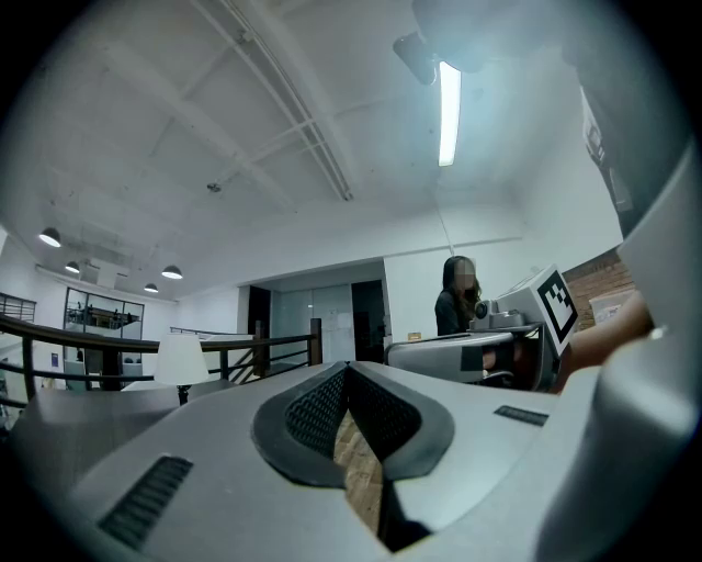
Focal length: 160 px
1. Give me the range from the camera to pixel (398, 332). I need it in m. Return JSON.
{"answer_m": 2.25}
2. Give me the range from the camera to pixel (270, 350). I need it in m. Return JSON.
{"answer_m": 4.76}
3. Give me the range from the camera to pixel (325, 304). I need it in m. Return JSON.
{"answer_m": 4.81}
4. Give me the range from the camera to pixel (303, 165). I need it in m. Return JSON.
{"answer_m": 2.32}
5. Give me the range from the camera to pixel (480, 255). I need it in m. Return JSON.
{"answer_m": 2.07}
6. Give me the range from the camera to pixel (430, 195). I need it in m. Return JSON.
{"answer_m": 2.49}
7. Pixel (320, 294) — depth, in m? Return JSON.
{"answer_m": 4.92}
